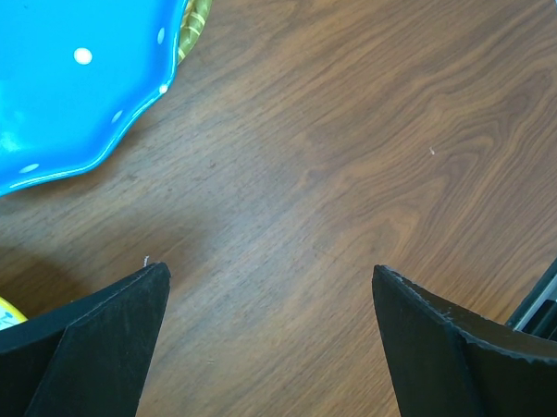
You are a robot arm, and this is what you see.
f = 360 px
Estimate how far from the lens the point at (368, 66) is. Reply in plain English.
The point at (368, 66) sits 30.0 centimetres from the camera.
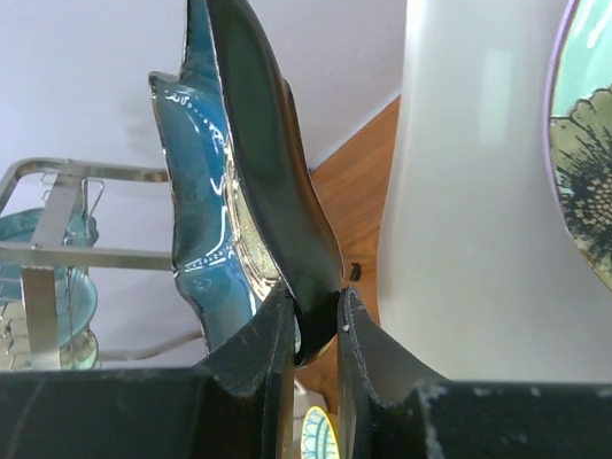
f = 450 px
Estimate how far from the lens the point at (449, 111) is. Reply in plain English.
The point at (449, 111) sits 20.8 centimetres from the camera.
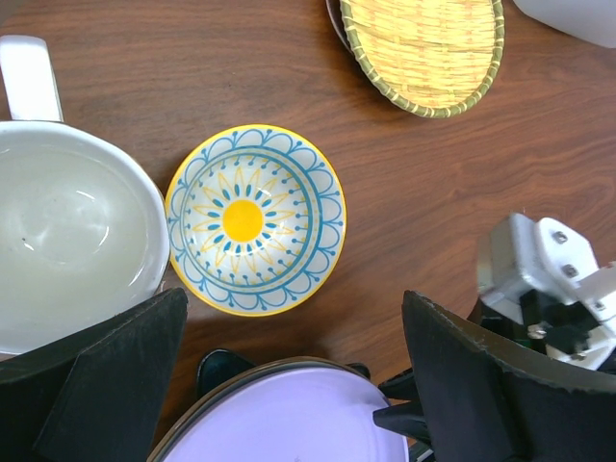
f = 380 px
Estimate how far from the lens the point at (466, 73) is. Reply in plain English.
The point at (466, 73) sits 35.2 centimetres from the camera.
